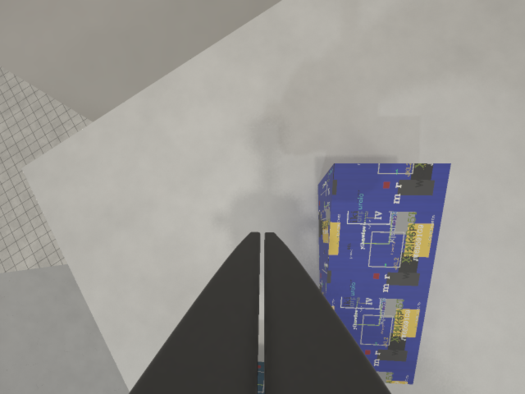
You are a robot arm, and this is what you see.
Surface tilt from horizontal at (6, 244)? About 0°.
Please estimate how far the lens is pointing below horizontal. About 80°.
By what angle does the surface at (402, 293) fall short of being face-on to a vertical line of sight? About 23°.
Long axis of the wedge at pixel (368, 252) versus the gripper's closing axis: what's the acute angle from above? About 89°.
